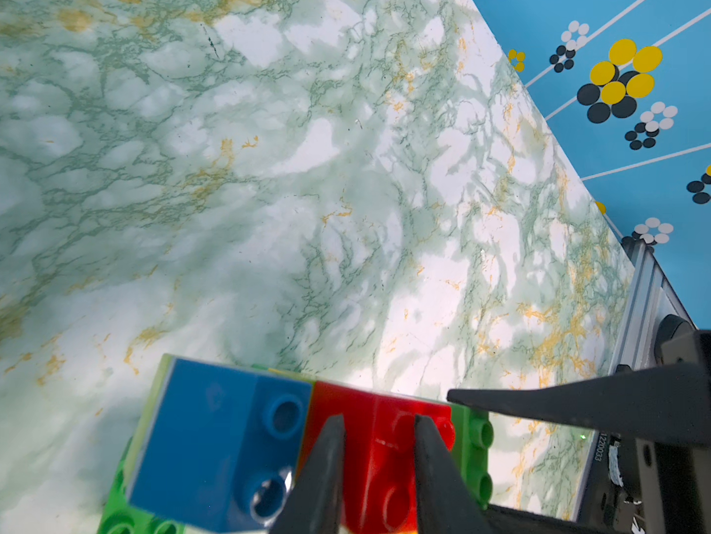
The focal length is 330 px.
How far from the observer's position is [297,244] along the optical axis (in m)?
0.23

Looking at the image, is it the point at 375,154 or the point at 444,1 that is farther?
the point at 444,1

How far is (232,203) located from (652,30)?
492 mm

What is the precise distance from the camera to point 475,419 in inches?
5.02

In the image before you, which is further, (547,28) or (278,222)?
(547,28)

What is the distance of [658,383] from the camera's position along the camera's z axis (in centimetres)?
9.5

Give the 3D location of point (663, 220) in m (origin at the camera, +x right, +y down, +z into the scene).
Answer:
(0.455, -0.064, 0.465)

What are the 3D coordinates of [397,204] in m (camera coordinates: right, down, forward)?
(0.037, -0.051, 0.279)

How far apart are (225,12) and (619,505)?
539 millimetres

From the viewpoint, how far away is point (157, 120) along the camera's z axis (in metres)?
0.20

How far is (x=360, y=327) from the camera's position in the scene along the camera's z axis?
9.65 inches

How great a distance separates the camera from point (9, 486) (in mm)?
155

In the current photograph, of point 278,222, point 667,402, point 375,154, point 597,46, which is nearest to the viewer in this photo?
point 667,402

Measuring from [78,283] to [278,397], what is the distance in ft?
0.48

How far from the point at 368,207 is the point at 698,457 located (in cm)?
21.5

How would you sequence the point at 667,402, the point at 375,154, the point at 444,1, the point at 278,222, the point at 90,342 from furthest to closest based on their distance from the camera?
the point at 444,1, the point at 375,154, the point at 278,222, the point at 90,342, the point at 667,402

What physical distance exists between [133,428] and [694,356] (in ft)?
0.79

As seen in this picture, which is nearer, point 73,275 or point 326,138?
point 73,275

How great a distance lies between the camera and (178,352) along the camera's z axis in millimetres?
191

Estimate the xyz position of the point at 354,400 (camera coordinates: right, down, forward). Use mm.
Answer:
(0, 37, 100)

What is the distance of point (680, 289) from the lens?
51.5 centimetres

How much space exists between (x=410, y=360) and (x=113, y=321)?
19.2cm

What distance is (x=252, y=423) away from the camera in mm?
87
